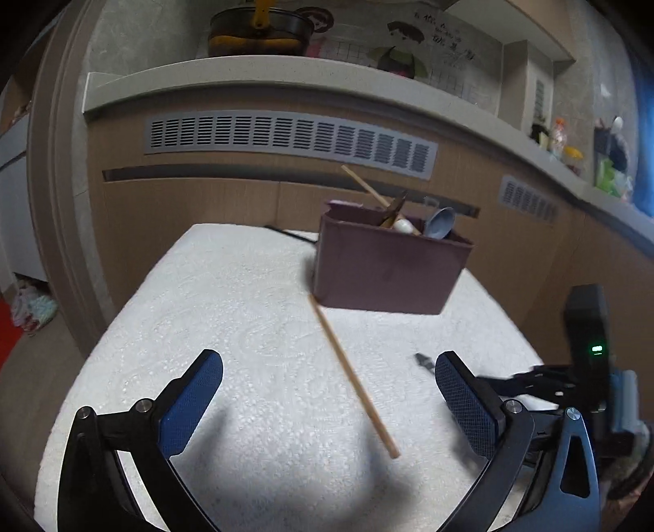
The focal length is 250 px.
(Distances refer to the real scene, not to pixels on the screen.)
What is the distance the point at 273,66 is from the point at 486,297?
1.750 feet

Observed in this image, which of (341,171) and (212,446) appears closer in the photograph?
(212,446)

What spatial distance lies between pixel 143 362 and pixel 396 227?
0.276 meters

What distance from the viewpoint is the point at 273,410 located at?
16.5 cm

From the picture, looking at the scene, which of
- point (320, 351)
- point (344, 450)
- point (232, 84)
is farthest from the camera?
point (232, 84)

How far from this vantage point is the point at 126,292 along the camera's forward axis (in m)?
0.516

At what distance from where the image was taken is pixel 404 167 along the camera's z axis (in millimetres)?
429

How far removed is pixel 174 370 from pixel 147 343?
0.045 m

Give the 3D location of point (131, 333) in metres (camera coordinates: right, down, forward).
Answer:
(-0.194, 0.056, 0.187)

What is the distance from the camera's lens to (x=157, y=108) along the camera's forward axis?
1.046 feet

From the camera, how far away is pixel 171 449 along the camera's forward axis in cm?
5.6

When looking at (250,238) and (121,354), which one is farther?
(250,238)

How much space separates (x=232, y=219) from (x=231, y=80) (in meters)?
0.267

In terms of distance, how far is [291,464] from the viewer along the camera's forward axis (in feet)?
0.428

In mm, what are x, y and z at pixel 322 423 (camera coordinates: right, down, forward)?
(-4, 108, 162)

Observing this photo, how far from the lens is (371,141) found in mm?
402

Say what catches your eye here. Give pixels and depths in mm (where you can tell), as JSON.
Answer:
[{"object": "dark pot", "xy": [259, 34]}, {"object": "single chopstick", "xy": [353, 378], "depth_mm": 205}, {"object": "wooden stick", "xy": [365, 186], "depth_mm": 315}]

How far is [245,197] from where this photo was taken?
0.440 meters
